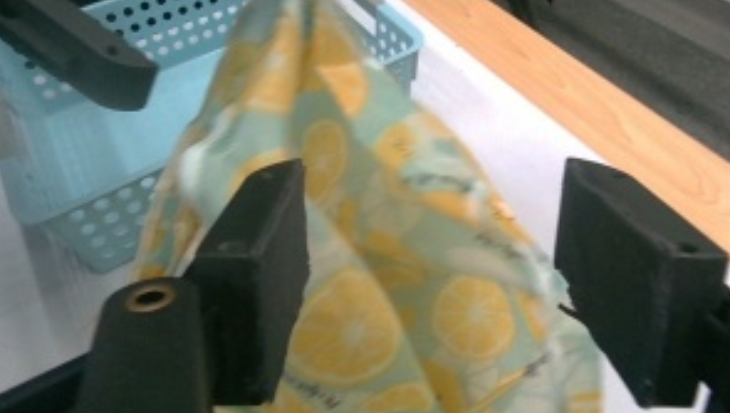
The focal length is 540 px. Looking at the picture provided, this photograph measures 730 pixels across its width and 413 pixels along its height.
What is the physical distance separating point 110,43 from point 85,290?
286mm

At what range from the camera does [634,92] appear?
4.399 feet

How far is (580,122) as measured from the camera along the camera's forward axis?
1.550 ft

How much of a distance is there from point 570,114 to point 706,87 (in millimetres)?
1126

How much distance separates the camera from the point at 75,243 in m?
0.35

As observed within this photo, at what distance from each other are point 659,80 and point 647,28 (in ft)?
0.74

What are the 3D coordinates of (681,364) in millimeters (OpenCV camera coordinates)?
(43, 22, 73)

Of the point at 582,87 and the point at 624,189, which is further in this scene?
the point at 582,87

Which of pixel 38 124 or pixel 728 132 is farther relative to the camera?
pixel 728 132

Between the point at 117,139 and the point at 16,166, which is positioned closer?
the point at 16,166

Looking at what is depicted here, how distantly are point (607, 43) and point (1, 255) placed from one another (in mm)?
1505

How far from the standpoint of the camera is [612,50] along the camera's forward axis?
1441mm

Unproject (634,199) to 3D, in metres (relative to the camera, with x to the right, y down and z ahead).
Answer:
(0.043, -0.001, 0.084)

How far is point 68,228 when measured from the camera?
335mm

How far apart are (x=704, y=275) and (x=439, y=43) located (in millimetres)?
485

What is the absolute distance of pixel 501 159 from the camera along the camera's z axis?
429mm

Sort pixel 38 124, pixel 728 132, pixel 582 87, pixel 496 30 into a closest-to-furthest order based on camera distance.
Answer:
1. pixel 38 124
2. pixel 582 87
3. pixel 496 30
4. pixel 728 132

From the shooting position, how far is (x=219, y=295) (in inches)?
2.73

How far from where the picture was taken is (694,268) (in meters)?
0.07

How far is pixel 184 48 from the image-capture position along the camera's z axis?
51.1cm

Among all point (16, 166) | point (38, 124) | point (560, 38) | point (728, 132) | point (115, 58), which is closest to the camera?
point (115, 58)

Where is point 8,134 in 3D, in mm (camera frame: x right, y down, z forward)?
(-235, -48, 360)

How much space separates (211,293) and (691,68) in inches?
64.18
